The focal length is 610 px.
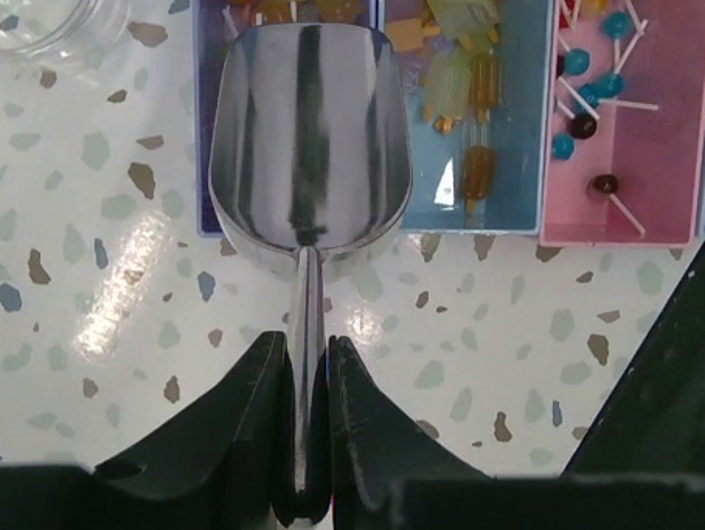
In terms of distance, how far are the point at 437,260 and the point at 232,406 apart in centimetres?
25.4

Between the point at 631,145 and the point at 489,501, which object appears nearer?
the point at 489,501

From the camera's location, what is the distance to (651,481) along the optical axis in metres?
0.034

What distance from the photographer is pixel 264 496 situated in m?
0.096

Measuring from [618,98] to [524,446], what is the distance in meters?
0.207

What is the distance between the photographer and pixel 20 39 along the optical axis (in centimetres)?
29.5

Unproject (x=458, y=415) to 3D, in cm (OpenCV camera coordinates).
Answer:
(6.2, 8.7, 35.7)

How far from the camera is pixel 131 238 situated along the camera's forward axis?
12.53 inches

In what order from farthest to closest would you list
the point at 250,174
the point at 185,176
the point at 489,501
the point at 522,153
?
1. the point at 185,176
2. the point at 522,153
3. the point at 250,174
4. the point at 489,501

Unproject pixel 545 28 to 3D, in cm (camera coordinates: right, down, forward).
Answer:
(8.2, -10.0, 25.4)

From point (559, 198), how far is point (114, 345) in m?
0.258

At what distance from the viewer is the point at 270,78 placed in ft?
0.519

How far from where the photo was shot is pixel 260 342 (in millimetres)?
132

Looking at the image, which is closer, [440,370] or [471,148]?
[471,148]

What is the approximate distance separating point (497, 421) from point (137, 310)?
215 mm

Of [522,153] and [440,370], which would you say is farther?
[440,370]

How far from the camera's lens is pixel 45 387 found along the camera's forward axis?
326 millimetres

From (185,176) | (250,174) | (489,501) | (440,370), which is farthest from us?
(440,370)

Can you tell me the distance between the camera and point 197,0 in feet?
0.792

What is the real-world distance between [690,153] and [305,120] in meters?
0.205

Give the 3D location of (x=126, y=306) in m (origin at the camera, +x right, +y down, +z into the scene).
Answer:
(-0.122, 0.022, 0.324)

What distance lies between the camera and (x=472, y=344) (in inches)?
13.78

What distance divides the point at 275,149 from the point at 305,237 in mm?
24
